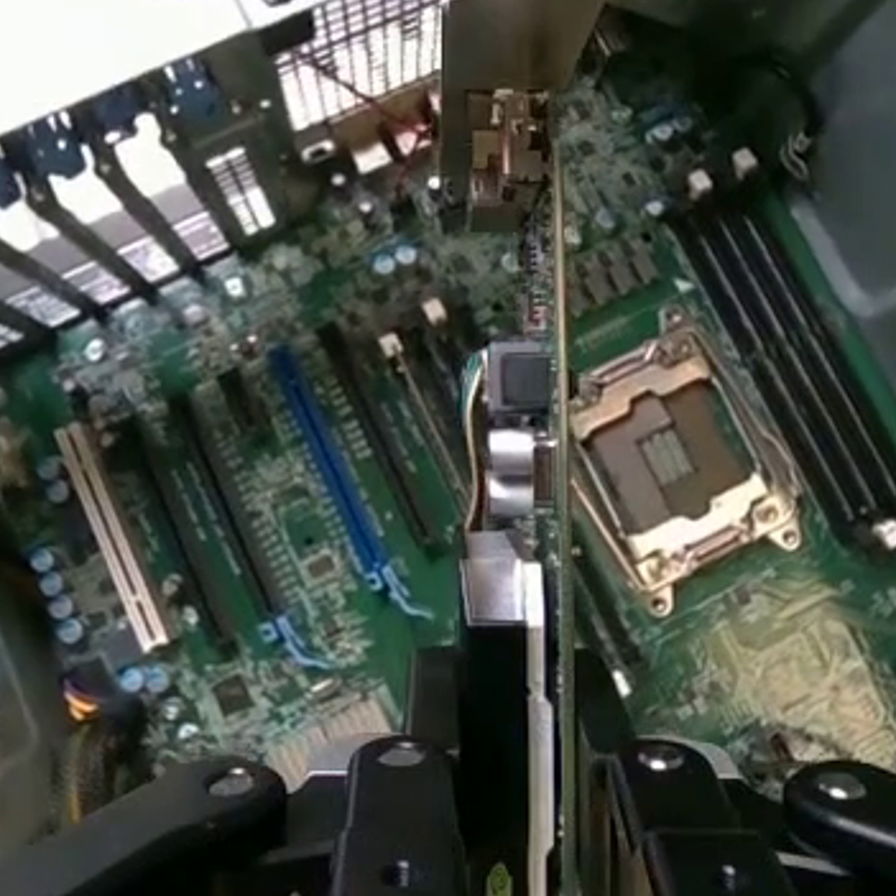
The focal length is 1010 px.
Prompt: Let's figure out how wide the CPU socket is. Answer in inches. Leave out the unit.
Response: 3.1

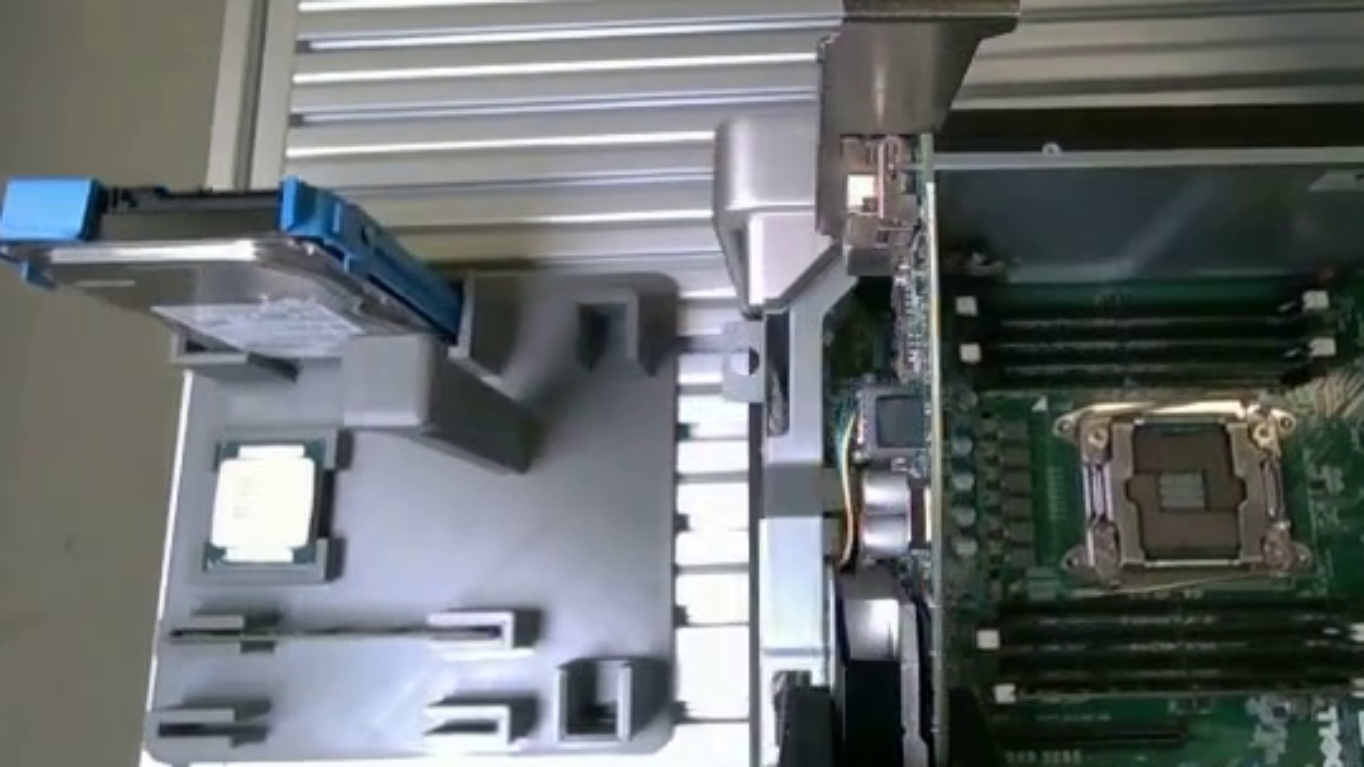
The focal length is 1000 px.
Prompt: Let's figure out how wide the grey parts tray is. Answer in inches. Leave out the unit.
Response: 8.5

